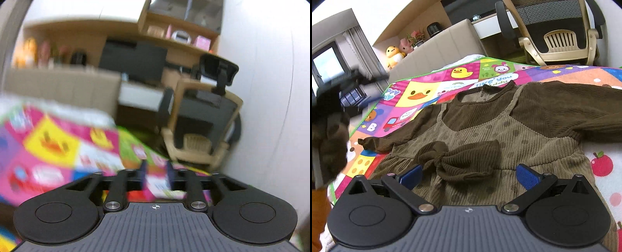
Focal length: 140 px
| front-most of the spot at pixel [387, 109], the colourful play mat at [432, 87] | spot at pixel [387, 109] |
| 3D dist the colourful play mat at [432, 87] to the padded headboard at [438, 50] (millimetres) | 711 |
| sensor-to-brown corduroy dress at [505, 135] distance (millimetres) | 182 |
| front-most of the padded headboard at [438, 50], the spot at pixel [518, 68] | spot at pixel [518, 68] |
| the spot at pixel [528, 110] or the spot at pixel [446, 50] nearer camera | spot at pixel [528, 110] |
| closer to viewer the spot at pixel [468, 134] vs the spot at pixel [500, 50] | spot at pixel [468, 134] |
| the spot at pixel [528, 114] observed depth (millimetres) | 192 |
